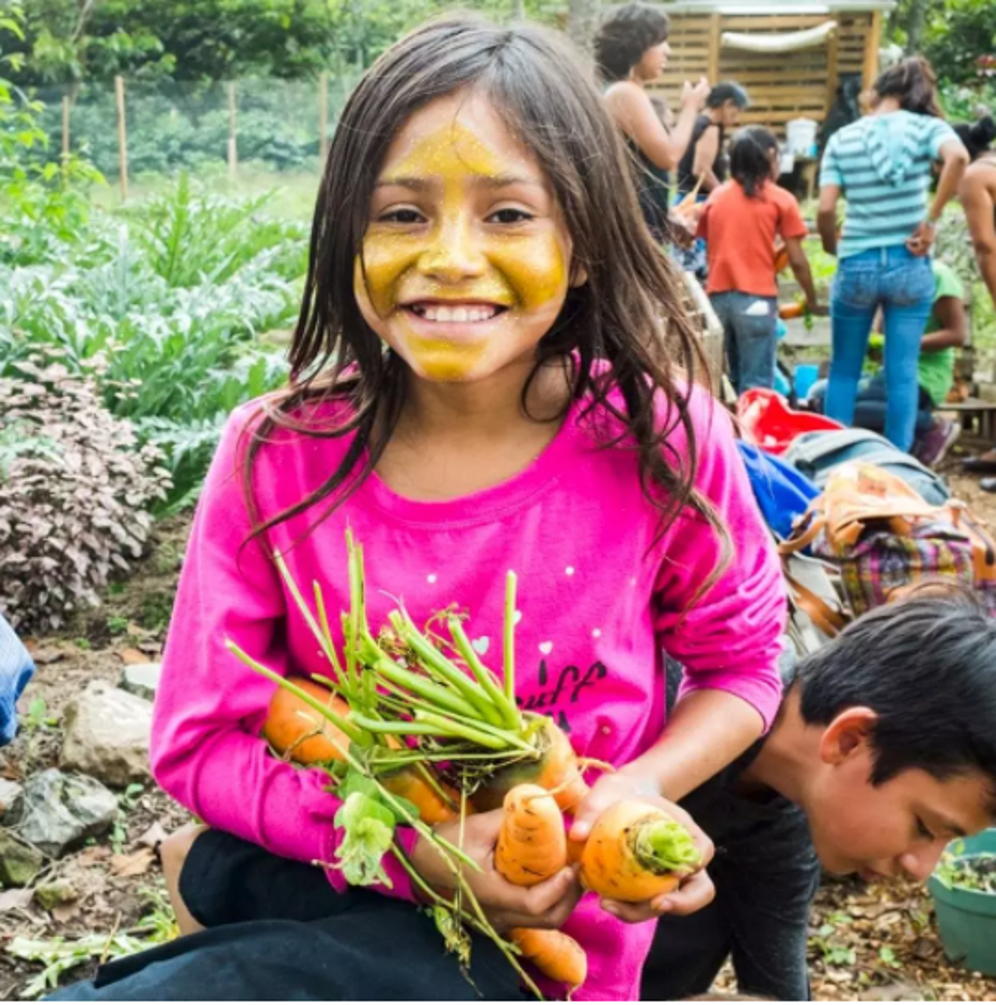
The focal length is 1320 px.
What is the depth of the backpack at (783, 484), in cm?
363.3
